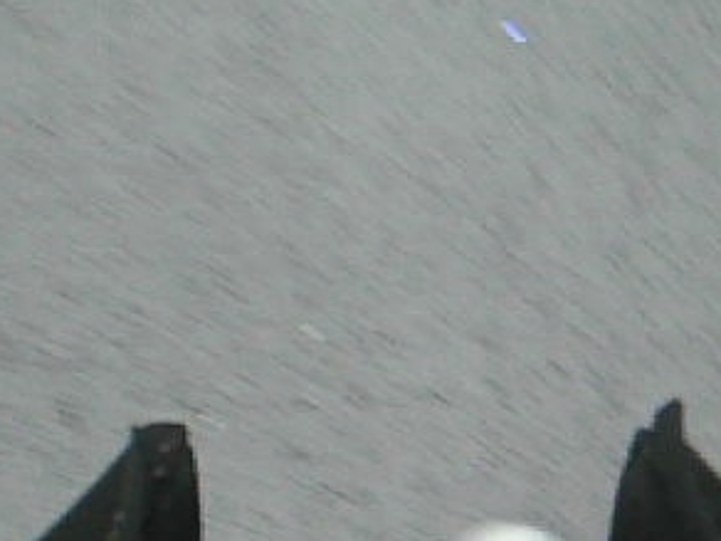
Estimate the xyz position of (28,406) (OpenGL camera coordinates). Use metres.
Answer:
(-0.085, -0.034, -0.320)

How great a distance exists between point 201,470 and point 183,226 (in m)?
0.081

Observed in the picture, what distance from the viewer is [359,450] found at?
301 mm

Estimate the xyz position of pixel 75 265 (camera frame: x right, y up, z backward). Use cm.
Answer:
(-8.0, 0.2, -34.9)

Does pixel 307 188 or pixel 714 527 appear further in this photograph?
pixel 307 188

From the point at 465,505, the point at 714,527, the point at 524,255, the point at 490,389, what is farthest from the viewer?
the point at 524,255

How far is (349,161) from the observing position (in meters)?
0.365

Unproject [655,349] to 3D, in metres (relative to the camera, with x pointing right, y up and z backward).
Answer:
(0.075, -0.020, -0.311)

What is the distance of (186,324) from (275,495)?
59 millimetres

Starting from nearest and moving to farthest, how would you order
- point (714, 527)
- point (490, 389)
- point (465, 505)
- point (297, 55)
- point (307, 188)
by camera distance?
point (714, 527) → point (465, 505) → point (490, 389) → point (307, 188) → point (297, 55)

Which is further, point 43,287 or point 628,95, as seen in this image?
point 628,95

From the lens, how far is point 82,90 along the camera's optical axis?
39.8 cm

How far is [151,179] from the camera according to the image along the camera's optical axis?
36.9 cm

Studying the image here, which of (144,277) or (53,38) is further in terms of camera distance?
(53,38)

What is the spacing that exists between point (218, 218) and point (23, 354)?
65 millimetres

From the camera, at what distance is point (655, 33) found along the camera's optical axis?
0.390 metres

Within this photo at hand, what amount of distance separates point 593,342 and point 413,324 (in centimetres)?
4.7

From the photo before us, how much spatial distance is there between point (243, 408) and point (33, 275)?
0.259 feet

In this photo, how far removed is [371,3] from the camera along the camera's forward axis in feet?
1.358

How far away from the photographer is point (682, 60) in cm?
38.0

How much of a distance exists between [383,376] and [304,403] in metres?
0.021

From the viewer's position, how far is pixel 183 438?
0.110 m

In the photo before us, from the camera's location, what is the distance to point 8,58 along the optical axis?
0.411m
